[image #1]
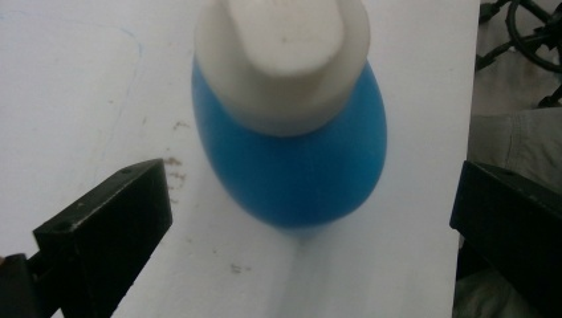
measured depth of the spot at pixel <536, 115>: 34.8 centimeters
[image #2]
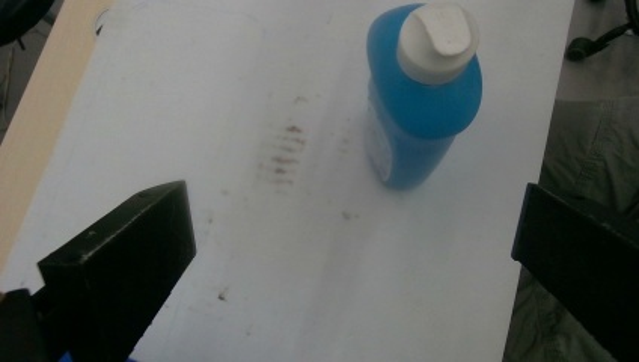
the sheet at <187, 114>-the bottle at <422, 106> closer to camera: the bottle
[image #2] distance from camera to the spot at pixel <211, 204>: 33.0 centimeters
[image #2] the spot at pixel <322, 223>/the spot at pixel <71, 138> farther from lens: the spot at pixel <71, 138>
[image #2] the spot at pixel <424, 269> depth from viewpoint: 29.6 centimeters
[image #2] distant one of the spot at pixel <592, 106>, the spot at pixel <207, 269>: the spot at pixel <592, 106>
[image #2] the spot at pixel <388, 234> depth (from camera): 30.5 centimeters
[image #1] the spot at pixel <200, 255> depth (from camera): 22.2 centimeters
